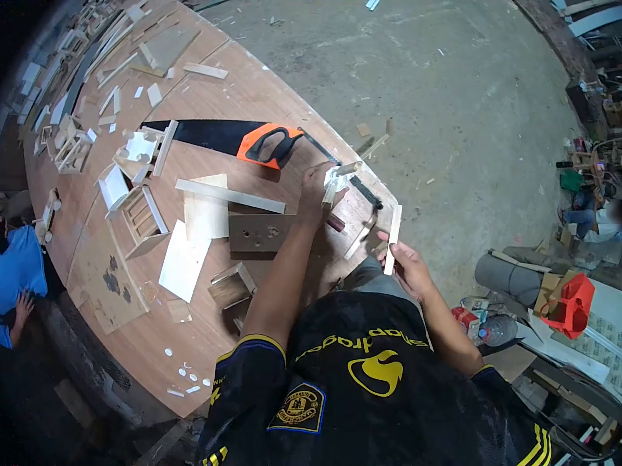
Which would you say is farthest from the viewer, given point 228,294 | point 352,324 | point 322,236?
point 322,236

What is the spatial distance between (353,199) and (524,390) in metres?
2.69

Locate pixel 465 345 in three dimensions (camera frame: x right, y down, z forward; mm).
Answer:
(290, 218, 349)

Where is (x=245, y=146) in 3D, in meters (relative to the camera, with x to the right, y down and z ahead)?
(-0.177, -0.224, 0.584)

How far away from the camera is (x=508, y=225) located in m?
1.49

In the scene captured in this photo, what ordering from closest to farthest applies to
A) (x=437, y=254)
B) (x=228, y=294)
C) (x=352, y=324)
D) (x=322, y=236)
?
(x=352, y=324) → (x=228, y=294) → (x=322, y=236) → (x=437, y=254)

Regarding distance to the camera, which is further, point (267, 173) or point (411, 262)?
point (267, 173)

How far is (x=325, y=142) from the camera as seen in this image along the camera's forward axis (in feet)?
2.00

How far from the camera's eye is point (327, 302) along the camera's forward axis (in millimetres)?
545

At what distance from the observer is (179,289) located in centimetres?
63.4

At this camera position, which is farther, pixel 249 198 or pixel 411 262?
pixel 249 198

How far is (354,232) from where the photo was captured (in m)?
0.64

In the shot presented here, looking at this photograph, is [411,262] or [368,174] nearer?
[411,262]

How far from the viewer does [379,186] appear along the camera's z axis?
623mm

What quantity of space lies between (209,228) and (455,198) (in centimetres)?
156.1

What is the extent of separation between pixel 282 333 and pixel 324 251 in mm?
315

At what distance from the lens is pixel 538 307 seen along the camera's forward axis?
2.752 feet

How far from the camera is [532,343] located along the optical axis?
49.29 inches

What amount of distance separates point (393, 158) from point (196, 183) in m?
1.21

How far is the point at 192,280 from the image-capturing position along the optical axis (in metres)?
0.63

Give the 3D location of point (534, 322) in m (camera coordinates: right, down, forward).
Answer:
(1.916, 0.789, 1.285)

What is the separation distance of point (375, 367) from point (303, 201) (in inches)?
14.35

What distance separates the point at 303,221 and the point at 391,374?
349 millimetres
